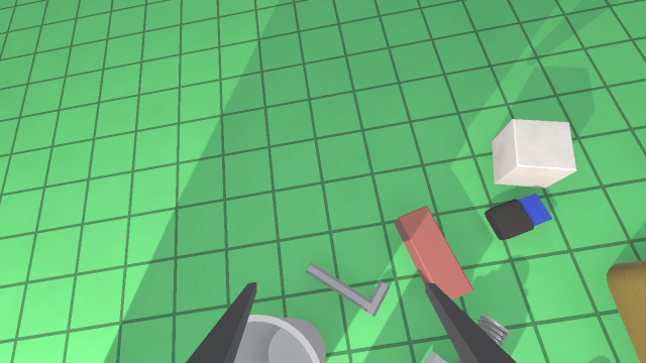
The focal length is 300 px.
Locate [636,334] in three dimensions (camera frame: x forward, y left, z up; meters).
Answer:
(0.216, -0.223, -0.109)

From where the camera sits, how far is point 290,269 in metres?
0.262

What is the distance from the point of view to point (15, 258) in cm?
28.9

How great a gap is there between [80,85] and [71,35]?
0.086m

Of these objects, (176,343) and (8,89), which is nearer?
(176,343)

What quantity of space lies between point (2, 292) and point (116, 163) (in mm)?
149

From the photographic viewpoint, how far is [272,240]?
27.2 centimetres

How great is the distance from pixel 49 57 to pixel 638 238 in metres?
0.637

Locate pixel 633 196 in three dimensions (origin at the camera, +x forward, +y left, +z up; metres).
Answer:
(0.255, -0.260, -0.012)

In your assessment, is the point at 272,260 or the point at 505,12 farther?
the point at 505,12

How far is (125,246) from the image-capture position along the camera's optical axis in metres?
0.283

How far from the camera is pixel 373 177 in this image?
0.283m

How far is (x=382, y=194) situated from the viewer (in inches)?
10.90

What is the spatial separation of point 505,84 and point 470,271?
190 millimetres

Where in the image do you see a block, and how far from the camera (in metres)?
[432,252], 0.228 metres

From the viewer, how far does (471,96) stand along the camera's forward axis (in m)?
0.302

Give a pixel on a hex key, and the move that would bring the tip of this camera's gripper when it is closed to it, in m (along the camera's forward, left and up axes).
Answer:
(349, 291), offset (0.096, -0.013, -0.038)

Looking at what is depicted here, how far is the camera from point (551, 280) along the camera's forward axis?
240 millimetres

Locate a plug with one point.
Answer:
(517, 216)
